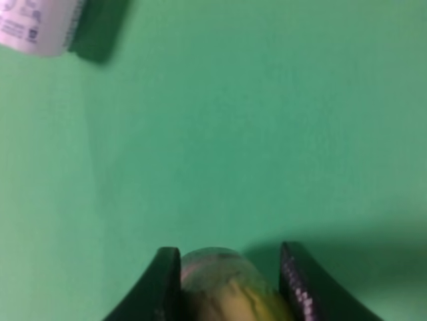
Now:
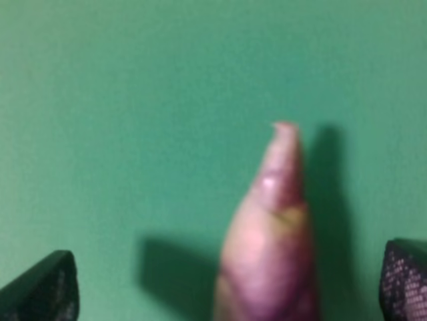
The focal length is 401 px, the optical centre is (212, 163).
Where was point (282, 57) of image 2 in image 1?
out of view
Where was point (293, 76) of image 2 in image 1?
out of view
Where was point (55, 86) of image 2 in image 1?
out of view
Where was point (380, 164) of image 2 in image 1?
out of view
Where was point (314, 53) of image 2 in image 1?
out of view
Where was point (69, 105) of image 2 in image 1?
out of view
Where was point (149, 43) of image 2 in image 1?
out of view
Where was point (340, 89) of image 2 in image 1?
out of view
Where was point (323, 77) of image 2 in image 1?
out of view
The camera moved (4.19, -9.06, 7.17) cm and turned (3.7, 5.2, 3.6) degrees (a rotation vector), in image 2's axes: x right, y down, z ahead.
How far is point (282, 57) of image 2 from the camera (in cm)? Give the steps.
In image 1: out of view, so can't triangulate
Depth by eye ≈ 11.0 cm
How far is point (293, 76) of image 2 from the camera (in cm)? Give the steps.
In image 1: out of view, so can't triangulate
Depth by eye ≈ 11.0 cm
